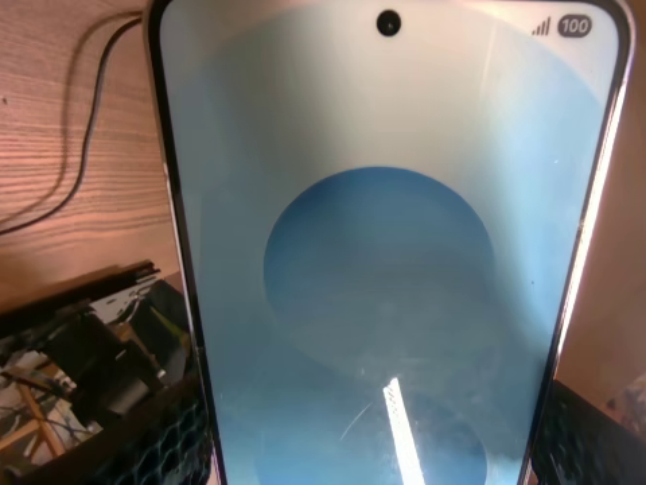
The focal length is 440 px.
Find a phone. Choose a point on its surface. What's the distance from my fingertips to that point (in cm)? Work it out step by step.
Where the fingertips would meet: at (372, 398), depth ≈ 9.5 cm
Phone: at (389, 128), depth ≈ 7.0 cm
Ahead = object depth - fingertip depth = 7.0 - 9.5 = -2.5 cm
Right of the fingertips ≈ 0.3 cm
Down from the fingertips ≈ -5.2 cm
Distance = √(ahead² + right² + down²) = √((-2.5)² + 0.3² + (-5.2)²) = 5.8 cm
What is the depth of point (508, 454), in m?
0.09
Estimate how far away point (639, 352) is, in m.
0.87
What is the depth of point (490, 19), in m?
0.06
